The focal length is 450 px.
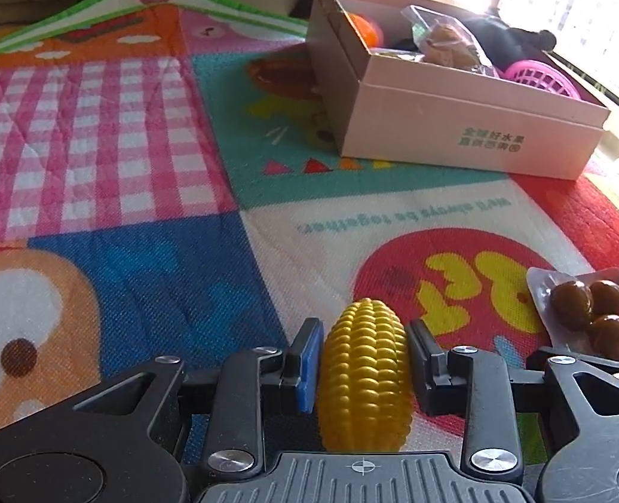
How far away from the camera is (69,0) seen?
51.3cm

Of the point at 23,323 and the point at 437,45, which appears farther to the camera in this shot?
the point at 437,45

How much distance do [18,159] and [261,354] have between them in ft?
0.69

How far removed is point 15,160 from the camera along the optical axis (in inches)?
8.49

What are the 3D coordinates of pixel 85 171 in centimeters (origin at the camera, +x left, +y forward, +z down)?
(12.5, 22.3, -4.2)

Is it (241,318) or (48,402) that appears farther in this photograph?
(241,318)

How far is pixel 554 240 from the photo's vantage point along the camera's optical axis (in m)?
0.25

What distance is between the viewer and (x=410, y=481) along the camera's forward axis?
2.24 inches

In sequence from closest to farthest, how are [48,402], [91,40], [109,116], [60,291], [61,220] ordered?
[48,402] < [60,291] < [61,220] < [109,116] < [91,40]

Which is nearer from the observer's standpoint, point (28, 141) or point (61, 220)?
point (61, 220)

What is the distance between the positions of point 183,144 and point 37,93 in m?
0.14

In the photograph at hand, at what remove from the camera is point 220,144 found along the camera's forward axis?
25.9 cm

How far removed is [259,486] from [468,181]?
260mm

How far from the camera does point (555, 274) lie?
227mm

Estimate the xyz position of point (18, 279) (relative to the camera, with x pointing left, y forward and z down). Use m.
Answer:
(0.130, 0.167, 0.014)

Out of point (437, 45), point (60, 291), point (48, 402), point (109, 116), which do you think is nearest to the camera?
point (48, 402)

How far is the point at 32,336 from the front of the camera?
0.15 metres

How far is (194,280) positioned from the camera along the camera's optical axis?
18.8 cm

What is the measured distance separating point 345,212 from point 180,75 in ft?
0.60

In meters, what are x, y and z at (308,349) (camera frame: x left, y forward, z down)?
(0.001, 0.117, 0.026)

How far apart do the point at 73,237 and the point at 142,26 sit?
0.28 meters

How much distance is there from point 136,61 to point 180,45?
0.168ft

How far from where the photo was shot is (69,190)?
0.691 feet
